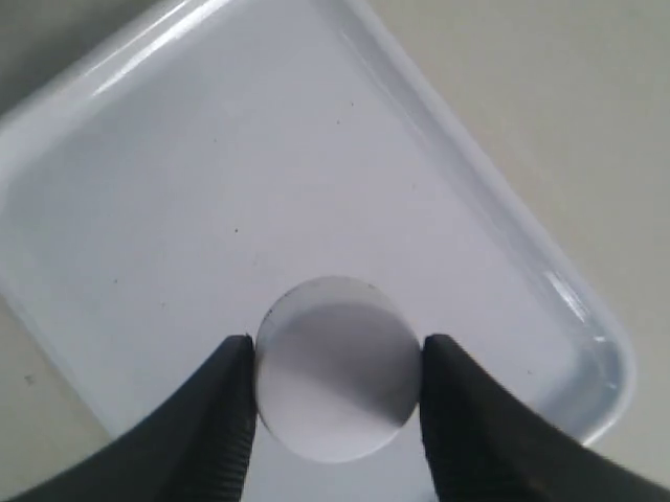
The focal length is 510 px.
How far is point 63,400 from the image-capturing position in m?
0.224

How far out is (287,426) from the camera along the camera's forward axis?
7.9cm

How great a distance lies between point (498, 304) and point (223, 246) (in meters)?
0.126

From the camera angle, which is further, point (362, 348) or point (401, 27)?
point (401, 27)

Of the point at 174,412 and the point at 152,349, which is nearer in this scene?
the point at 174,412

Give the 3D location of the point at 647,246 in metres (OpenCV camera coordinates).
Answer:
(0.144, 0.007, 0.240)

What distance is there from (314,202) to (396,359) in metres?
0.134

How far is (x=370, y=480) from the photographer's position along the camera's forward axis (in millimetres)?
64

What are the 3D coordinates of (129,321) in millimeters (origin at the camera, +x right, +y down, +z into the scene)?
(-88, 39, 225)

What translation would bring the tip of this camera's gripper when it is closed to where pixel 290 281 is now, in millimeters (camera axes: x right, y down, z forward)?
(-21, -11, 109)

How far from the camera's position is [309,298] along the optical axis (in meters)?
0.108

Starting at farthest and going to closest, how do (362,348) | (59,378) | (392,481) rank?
1. (59,378)
2. (362,348)
3. (392,481)

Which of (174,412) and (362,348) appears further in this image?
(362,348)

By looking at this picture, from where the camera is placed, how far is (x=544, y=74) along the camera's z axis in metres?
0.242

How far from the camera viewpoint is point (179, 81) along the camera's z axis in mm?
232

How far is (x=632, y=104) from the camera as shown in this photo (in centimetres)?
24.4

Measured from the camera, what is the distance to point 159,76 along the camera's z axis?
0.758 ft

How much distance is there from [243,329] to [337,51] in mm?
133

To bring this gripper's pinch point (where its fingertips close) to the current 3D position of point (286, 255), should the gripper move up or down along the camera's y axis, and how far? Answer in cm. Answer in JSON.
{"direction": "up", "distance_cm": 2.3}

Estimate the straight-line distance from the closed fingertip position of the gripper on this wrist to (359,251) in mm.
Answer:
115

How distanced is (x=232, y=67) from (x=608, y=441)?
0.782 ft

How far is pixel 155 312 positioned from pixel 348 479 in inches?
6.03

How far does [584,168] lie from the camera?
24.0 centimetres

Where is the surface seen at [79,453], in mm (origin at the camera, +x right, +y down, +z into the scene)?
(-109, 95, 223)

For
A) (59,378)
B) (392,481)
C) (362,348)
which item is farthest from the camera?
(59,378)

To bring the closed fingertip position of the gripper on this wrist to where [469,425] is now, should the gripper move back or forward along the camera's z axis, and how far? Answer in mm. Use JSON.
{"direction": "back", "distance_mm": 36}

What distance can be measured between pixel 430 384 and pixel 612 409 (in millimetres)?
171
